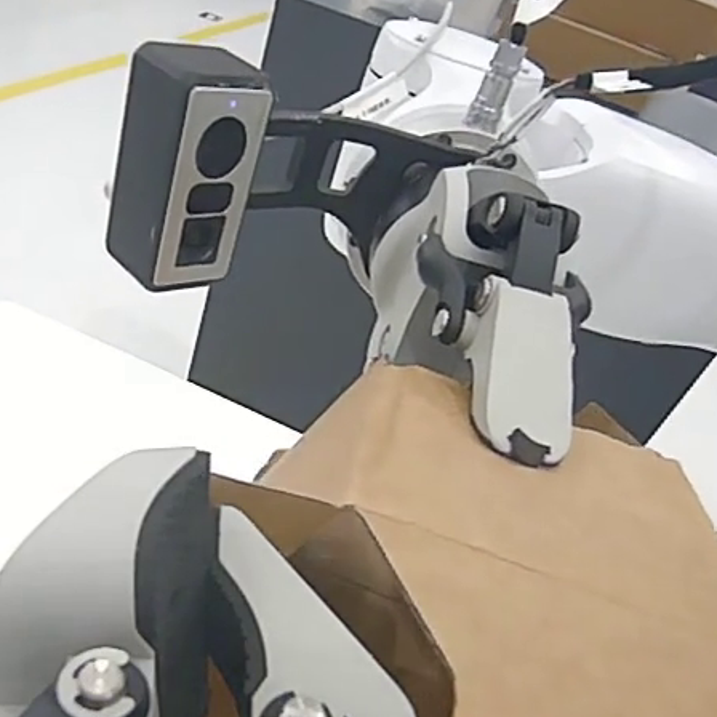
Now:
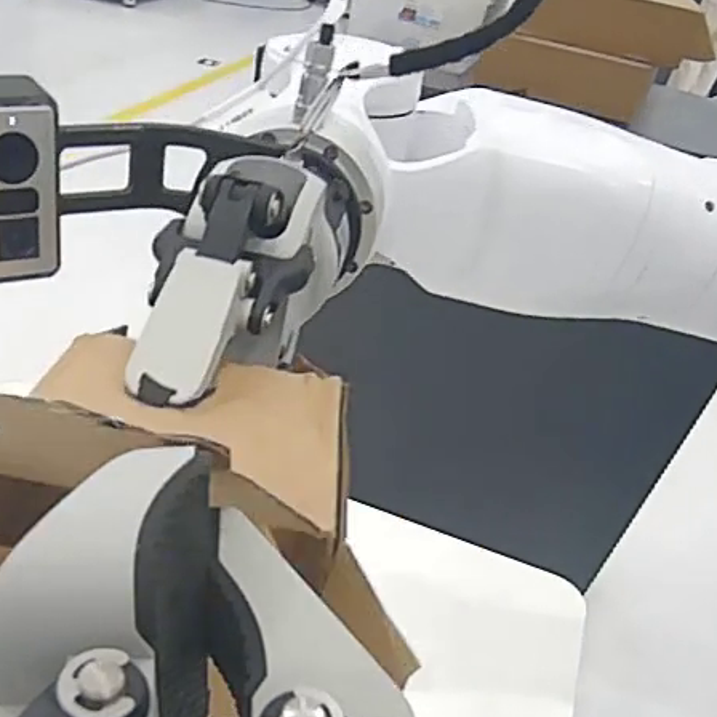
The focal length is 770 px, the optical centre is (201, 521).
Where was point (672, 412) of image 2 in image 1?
[642, 412]
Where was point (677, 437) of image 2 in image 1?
[646, 434]
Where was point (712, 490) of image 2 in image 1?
hidden
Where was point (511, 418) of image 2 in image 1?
hidden
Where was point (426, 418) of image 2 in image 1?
hidden
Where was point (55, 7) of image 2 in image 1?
out of view
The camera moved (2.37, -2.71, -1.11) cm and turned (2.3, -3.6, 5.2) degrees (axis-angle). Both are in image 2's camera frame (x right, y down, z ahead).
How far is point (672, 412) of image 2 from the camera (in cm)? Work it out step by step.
Match in image 1: (642, 412)
Lens distortion: too large to triangulate
Depth ≈ 106.6 cm
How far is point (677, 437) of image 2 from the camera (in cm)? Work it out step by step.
Match in image 1: (646, 434)
Lens distortion: too large to triangulate
Depth ≈ 108.5 cm
